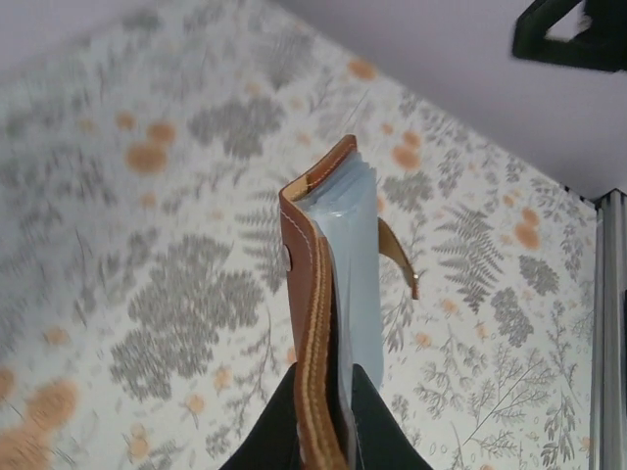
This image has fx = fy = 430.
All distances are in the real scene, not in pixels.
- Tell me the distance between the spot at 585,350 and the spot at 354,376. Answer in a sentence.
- distance from the spot at 585,350 to the spot at 354,376 is roughly 53.0 cm
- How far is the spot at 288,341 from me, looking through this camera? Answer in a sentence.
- The estimated depth of the spot at 288,341 from the camera is 38.1 cm.
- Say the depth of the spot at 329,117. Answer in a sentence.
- The spot at 329,117 has a depth from the camera of 56.2 cm.
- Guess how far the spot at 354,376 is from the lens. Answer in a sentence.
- The distance from the camera to the spot at 354,376 comes out to 8.1 cm.
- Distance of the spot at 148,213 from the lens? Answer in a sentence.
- The spot at 148,213 has a depth from the camera of 40.3 cm.
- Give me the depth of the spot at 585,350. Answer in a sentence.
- The distance from the camera to the spot at 585,350 comes out to 49.4 cm.
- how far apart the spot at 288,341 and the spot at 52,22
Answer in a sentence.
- The spot at 52,22 lies at a distance from the spot at 288,341 of about 41.1 cm.
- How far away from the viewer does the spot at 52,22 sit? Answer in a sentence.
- In this image, the depth of the spot at 52,22 is roughly 44.4 cm.
